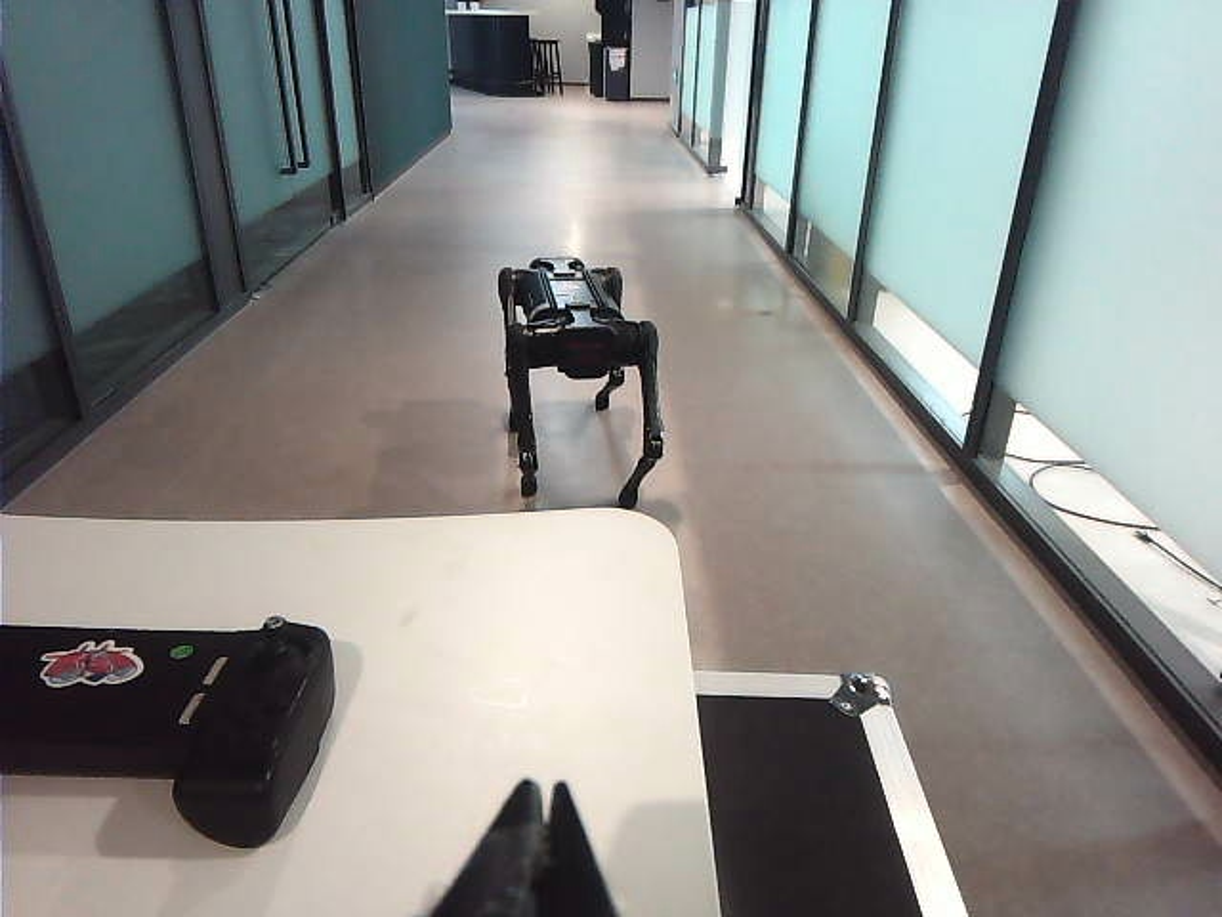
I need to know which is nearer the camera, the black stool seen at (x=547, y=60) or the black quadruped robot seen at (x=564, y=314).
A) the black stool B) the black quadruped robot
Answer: B
